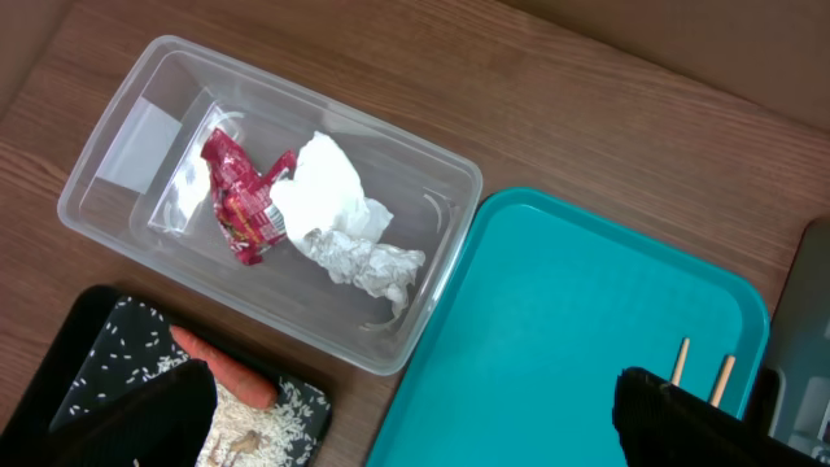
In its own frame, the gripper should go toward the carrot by 158 millimeters to the left and 232 millimeters down.
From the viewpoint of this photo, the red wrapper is 408 millimeters away.
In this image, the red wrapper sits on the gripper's left.
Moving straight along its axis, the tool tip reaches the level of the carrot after 222 millimeters.
